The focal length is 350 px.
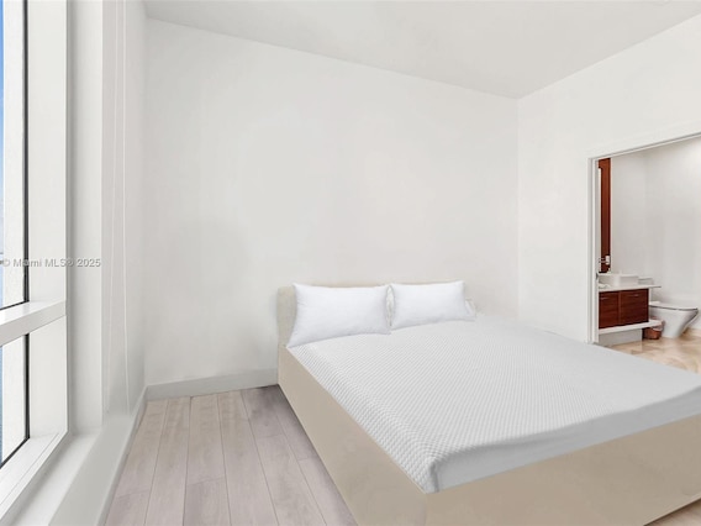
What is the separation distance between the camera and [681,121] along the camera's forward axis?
264 centimetres

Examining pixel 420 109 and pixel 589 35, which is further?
pixel 420 109

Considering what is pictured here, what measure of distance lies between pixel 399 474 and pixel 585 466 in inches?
26.0

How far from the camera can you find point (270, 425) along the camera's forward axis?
7.07ft

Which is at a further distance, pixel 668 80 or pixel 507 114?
pixel 507 114

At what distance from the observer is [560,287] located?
3.48 meters

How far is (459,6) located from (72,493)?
321 centimetres

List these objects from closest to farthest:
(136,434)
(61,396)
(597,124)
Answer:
(61,396), (136,434), (597,124)

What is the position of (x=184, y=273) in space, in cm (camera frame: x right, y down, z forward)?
(-122, 8, 254)

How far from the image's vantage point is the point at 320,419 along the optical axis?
1.76 m

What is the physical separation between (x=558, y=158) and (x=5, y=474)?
14.0 ft

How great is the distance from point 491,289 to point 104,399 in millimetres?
3437

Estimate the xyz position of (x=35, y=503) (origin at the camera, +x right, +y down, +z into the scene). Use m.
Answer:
(-0.92, 0.70, 0.99)

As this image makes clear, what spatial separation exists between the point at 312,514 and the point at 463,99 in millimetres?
3650

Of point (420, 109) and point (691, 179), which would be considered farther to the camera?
point (691, 179)

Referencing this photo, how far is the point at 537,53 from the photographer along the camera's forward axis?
2.99m

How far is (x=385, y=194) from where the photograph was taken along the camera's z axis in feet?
10.6

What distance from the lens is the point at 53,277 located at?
4.16ft

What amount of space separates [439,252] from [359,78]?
68.8 inches

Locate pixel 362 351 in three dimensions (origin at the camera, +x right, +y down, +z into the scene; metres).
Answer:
(0.07, 0.52, 2.09)

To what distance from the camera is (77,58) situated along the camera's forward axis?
1339mm

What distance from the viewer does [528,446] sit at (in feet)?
3.91

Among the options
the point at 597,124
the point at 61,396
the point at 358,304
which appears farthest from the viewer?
the point at 597,124
